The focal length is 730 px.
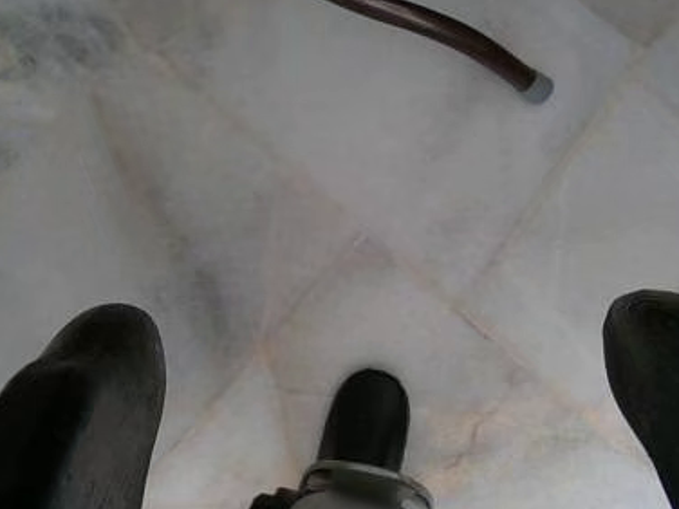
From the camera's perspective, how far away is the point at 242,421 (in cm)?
63.7

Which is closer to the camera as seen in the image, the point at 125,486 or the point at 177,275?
the point at 125,486

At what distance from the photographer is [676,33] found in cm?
66.9

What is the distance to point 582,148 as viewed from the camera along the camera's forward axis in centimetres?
65.5

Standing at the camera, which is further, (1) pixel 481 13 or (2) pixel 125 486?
(1) pixel 481 13

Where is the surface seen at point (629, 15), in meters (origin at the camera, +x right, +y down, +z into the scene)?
(0.261, -0.216, 0.673)

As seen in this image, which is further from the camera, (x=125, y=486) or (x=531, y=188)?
(x=531, y=188)

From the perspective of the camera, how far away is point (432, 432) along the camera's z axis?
2.050ft

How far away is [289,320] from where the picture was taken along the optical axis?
0.647 metres

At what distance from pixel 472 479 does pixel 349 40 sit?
1.336 feet

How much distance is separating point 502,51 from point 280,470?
403 mm

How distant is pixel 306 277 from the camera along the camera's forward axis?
2.139 ft

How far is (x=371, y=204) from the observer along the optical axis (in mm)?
658

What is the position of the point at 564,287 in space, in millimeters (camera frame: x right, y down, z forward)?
(193, 29, 636)

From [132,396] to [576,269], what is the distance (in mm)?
598

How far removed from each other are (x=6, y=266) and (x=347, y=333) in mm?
329

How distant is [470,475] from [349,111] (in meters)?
0.339

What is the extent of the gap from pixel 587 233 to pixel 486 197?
0.302ft

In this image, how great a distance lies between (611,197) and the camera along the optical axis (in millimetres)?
647

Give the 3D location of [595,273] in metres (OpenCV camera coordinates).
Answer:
(0.219, 0.017, 0.637)

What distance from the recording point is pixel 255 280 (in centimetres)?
65.5
